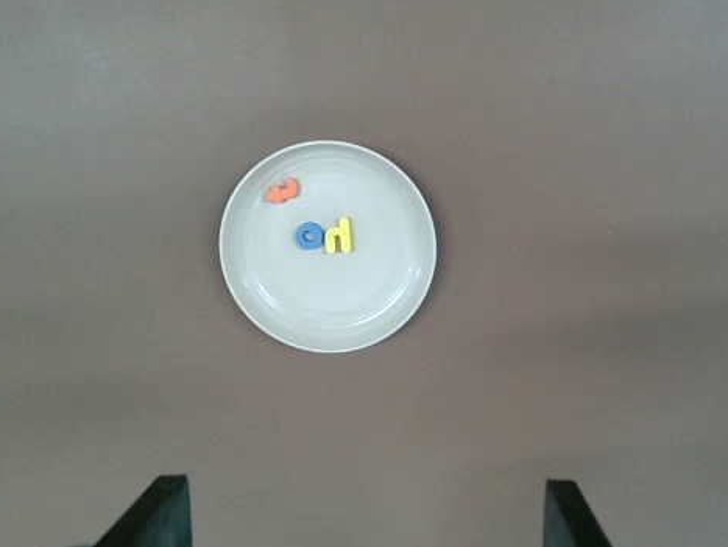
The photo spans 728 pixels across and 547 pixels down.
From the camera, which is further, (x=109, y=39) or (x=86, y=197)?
(x=86, y=197)

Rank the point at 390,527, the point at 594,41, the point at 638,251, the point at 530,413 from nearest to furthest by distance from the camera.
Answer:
the point at 594,41, the point at 638,251, the point at 530,413, the point at 390,527

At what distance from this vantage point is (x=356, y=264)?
1.904 feet

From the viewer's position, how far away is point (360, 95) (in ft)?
1.791

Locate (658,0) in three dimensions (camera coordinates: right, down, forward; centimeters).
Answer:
(26.0, -24.2, 51.1)

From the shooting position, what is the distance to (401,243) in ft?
1.877

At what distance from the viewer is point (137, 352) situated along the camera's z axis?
0.620 m

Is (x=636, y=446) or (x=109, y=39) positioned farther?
(x=636, y=446)

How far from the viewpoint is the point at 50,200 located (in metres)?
0.586

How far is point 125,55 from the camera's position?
21.64 inches

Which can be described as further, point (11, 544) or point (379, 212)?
point (11, 544)

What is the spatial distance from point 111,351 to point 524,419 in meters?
0.424

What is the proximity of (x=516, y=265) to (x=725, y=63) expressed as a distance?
0.263 m

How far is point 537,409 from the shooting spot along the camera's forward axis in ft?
2.005

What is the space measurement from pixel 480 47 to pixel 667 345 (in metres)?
0.346

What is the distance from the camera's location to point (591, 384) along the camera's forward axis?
0.602 meters

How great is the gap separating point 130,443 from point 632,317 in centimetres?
53.0

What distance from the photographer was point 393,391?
615mm

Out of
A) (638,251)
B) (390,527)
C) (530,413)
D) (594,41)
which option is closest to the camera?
(594,41)

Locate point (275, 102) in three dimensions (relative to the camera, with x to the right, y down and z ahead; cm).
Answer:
(-7.9, -15.5, 55.2)

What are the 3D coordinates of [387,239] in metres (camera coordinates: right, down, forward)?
(0.023, -0.032, 0.573)

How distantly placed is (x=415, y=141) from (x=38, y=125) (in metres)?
0.343

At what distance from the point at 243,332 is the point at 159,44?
27.5cm
